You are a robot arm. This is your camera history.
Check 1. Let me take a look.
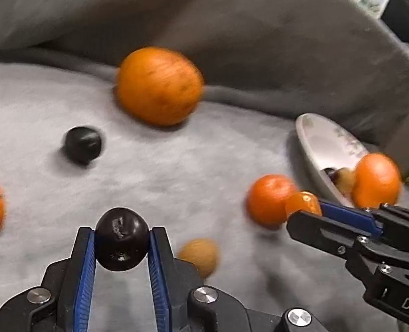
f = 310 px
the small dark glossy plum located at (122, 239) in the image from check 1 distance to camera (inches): 4.1
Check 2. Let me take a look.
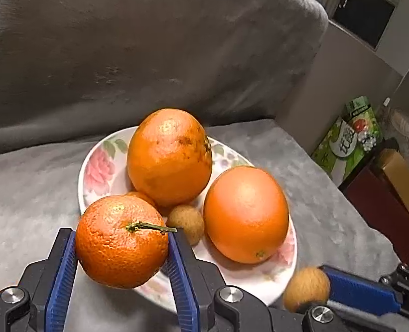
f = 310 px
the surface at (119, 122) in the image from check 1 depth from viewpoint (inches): 9.5
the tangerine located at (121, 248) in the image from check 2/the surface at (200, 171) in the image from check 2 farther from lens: surface at (200, 171) in the image from check 2
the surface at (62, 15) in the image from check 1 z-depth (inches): 8.3
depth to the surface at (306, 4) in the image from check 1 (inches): 11.5
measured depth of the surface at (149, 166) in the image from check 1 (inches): 8.8
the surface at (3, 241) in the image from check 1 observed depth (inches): 5.2
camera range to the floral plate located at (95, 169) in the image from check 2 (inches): 8.2
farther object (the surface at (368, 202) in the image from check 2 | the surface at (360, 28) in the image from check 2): surface at (360, 28) in the image from check 2
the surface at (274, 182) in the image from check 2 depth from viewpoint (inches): 9.0
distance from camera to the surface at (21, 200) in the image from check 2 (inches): 7.4
